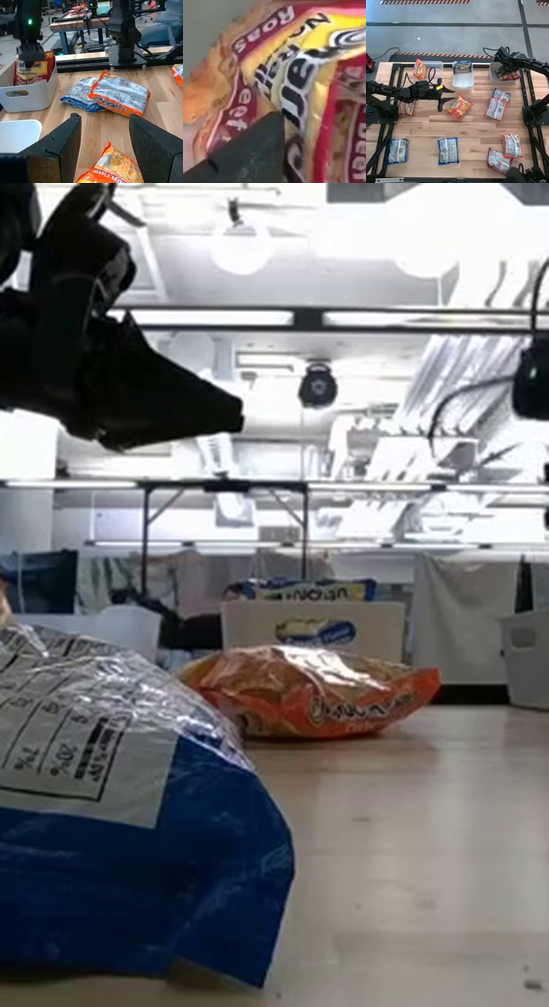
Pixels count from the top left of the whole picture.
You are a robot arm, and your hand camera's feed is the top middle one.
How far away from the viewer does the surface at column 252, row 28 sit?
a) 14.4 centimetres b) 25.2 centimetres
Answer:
a)
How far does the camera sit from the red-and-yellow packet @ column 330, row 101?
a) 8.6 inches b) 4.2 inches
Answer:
b)
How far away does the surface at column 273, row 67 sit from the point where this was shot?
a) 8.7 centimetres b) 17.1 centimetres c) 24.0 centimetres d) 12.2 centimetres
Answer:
d)
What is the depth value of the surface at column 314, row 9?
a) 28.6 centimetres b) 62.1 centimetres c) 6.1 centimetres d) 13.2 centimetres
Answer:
d)
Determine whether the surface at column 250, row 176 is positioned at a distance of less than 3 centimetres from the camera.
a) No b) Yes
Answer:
a)
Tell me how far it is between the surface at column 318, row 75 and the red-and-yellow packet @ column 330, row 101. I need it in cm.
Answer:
0.8 centimetres
